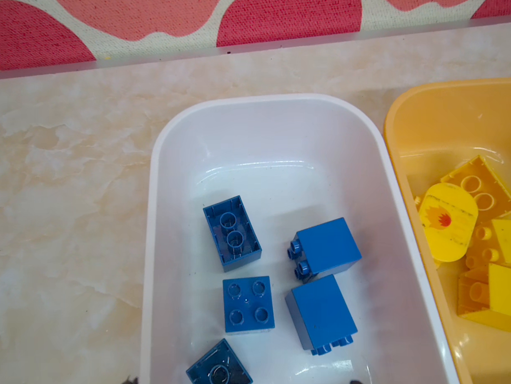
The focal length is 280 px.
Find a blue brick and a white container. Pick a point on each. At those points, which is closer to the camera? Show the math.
Blue brick: pixel (218, 376), depth ≈ 18.6 cm
White container: pixel (290, 151), depth ≈ 25.4 cm
Comparison: 18.6 < 25.4
Closer to the camera: blue brick
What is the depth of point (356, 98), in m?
0.297
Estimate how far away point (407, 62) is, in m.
0.314
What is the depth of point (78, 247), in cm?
24.2
